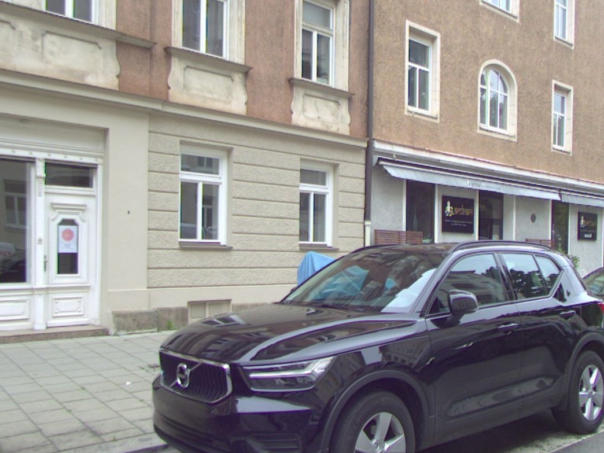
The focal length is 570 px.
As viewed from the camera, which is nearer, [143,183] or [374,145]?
[143,183]

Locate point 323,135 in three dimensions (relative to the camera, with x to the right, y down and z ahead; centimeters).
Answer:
(44, -181, 1207)

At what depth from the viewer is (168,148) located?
32.6 feet

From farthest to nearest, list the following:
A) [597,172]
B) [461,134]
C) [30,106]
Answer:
[597,172] > [461,134] > [30,106]

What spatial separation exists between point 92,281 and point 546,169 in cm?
1404

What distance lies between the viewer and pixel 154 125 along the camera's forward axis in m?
9.82

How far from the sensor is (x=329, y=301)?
4143mm

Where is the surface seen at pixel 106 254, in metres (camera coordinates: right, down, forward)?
(-3.21, 0.45, 9.29)

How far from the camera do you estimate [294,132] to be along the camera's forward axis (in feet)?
38.3

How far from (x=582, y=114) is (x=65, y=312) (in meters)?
17.5

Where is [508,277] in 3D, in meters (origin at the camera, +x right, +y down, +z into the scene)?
(1.65, 0.39, 4.62)

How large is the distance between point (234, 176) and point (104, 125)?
8.46ft

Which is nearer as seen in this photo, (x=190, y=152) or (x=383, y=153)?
(x=190, y=152)

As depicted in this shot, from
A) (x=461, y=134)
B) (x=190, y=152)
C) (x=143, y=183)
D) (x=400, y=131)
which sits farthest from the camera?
(x=461, y=134)

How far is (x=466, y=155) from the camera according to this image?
1525 cm

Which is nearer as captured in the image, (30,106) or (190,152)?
(30,106)

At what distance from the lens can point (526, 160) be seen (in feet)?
57.4

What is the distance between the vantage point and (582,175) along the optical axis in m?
19.6

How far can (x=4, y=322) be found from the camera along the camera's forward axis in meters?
8.51

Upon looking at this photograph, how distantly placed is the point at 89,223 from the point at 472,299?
23.8ft

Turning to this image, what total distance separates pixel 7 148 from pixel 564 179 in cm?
1622

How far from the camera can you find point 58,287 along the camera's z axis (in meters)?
9.01

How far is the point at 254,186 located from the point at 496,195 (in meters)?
8.90
